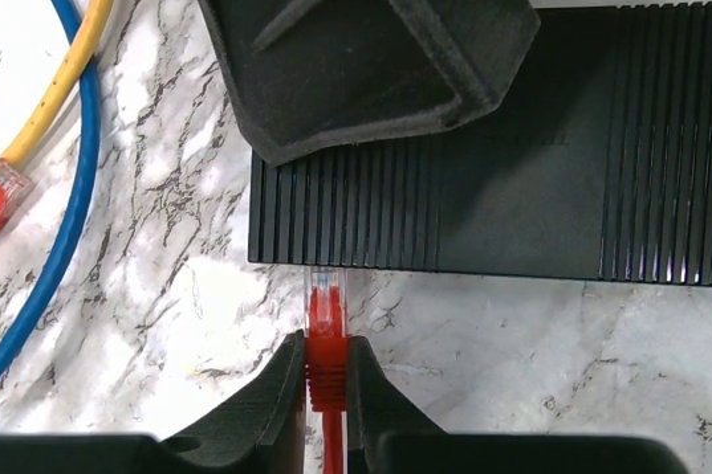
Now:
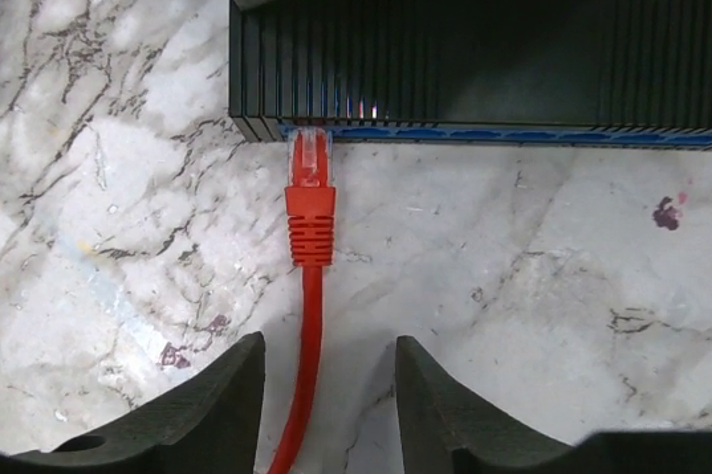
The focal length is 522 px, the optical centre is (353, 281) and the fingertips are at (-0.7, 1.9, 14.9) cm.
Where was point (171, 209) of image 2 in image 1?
[258, 333]
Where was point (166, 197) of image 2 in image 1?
[253, 323]
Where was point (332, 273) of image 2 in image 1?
[405, 385]
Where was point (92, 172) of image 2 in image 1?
[190, 304]
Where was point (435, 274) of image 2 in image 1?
[506, 384]
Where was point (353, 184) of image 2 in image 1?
[419, 303]
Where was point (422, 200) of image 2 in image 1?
[488, 314]
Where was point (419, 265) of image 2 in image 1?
[489, 376]
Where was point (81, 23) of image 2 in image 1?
[174, 177]
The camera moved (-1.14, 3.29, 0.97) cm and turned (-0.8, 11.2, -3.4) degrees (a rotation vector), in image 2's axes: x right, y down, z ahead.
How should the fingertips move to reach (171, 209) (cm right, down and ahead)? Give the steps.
In image 1: (258, 333)
Lens distortion: small
Without the rotation = (258, 333) rotated by (0.8, -11.2, 3.4) degrees = (145, 319)
Shift in y = 319 − 209 = 110 px
Pixels from centre = 319 − 281 = 38 px
Depth = (focal length × move down − pixels from centre × move ahead) ÷ shift = (522 × 3.29 − 38 × 0.97) ÷ 110 = (1717.38 − 36.86) ÷ 110 = 1680.52 ÷ 110 = 15.3 cm
Right of the camera = (x − centre x) × depth ÷ focal length = (171 − 353) × 15.3 ÷ 522 = -5.3 cm
Down from the camera = (y − centre y) × depth ÷ focal length = (209 − 281) × 15.3 ÷ 522 = -2.1 cm
From the fingertips = (right, down, depth) − fingertips = (-5.3, -2.1, 15.3) − (-0.7, 1.9, 14.9) = (-4.6, -4.0, 0.4) cm
Is that point where the fingertips would close? no
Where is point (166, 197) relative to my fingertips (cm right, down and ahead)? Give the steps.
In image 1: (253, 323)
Lens distortion: small
Without the rotation = (253, 323) rotated by (0.8, -11.2, 3.4) degrees = (140, 308)
Shift in y = 308 − 197 = 111 px
Pixels from centre = 308 − 281 = 27 px
Depth = (focal length × move down − pixels from centre × move ahead) ÷ shift = (522 × 3.29 − 27 × 0.97) ÷ 111 = (1717.38 − 26.19) ÷ 111 = 1691.19 ÷ 111 = 15.2 cm
Right of the camera = (x − centre x) × depth ÷ focal length = (166 − 353) × 15.2 ÷ 522 = -5.4 cm
Down from the camera = (y − centre y) × depth ÷ focal length = (197 − 281) × 15.2 ÷ 522 = -2.4 cm
From the fingertips = (right, down, depth) − fingertips = (-5.4, -2.4, 15.2) − (-0.7, 1.9, 14.9) = (-4.7, -4.3, 0.3) cm
Is that point where the fingertips would close? no
